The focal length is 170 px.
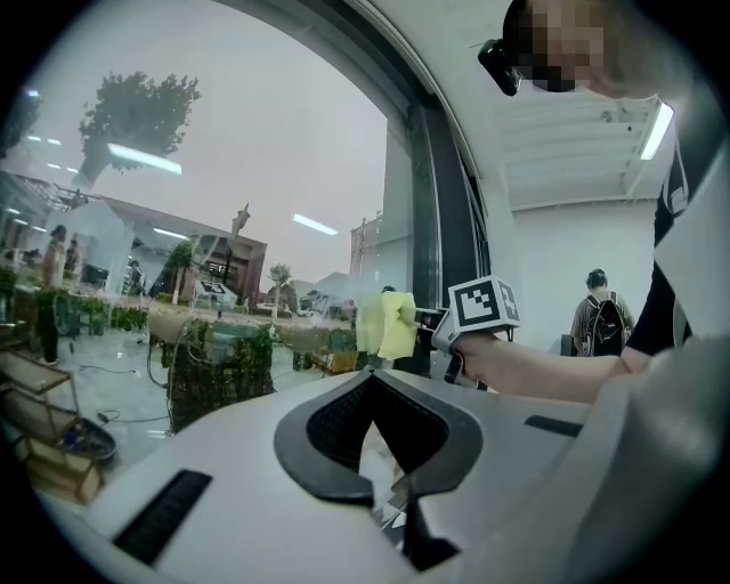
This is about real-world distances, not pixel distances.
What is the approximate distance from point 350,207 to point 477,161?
4.854 ft

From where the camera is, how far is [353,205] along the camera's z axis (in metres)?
0.571

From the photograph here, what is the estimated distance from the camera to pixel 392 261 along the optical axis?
0.656 meters

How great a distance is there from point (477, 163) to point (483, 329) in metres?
1.782

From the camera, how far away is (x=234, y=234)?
33.7cm

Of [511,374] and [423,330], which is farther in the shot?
[423,330]

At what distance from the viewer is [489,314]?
17.7 centimetres

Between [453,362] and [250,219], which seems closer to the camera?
[453,362]

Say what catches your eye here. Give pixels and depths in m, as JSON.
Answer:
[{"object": "cloth", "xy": [386, 326], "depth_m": 0.307}]

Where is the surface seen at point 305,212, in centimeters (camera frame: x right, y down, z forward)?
(-17.8, -22.1, 45.9)

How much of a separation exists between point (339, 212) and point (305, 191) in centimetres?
12.8

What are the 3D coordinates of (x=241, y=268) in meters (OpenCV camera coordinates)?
(-0.292, -0.047, 0.349)

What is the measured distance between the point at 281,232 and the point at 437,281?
0.514 m

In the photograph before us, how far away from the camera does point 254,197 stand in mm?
364

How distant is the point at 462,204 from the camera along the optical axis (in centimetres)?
56.2

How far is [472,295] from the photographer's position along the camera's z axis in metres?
0.197

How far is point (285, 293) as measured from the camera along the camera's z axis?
41.1cm

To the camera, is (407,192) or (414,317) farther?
(407,192)
